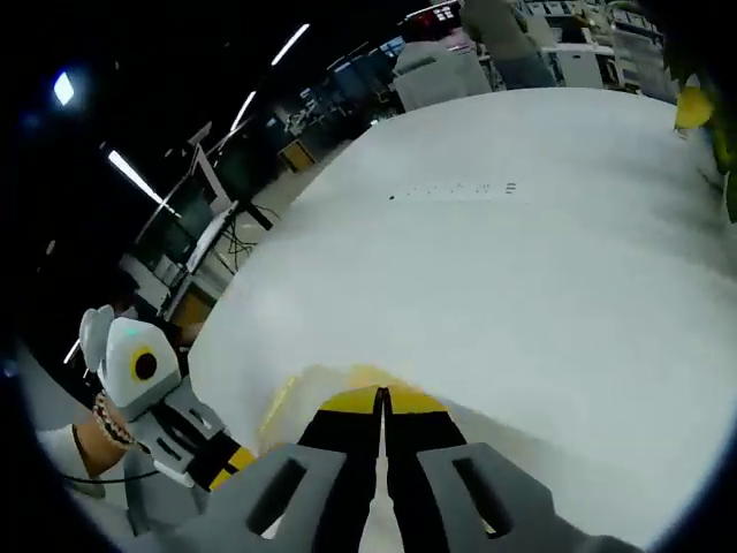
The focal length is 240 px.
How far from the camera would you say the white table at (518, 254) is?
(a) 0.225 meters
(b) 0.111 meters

(a)

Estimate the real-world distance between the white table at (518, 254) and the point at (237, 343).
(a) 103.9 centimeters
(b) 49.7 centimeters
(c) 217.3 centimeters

(b)

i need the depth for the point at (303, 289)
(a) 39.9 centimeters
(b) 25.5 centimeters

(a)

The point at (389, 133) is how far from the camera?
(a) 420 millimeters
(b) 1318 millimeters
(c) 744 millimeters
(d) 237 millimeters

(c)

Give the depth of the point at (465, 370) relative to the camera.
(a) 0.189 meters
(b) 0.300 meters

(a)

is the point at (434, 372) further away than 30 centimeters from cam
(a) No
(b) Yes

(a)

